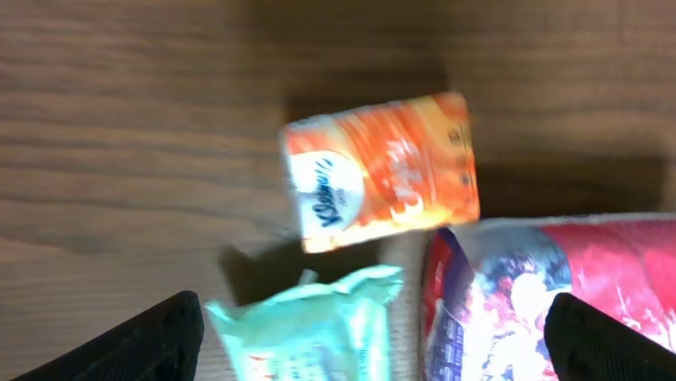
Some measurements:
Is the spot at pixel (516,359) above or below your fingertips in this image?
In the image, the spot at pixel (516,359) is below the fingertips.
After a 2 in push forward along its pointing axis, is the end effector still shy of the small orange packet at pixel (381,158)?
Yes.
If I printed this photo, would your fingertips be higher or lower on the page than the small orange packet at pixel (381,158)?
In the photo, the fingertips appear lower than the small orange packet at pixel (381,158).
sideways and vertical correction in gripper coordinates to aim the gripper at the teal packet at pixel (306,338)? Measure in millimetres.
Move 24 mm left and 49 mm down.
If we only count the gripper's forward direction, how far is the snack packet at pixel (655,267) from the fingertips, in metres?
Around 0.036 m forward.
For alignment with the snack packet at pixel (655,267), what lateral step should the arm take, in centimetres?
10.0 cm right, roughly.
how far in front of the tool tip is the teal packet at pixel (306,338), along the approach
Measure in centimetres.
Roughly 3.6 cm.
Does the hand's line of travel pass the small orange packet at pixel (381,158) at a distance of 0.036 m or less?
Yes.
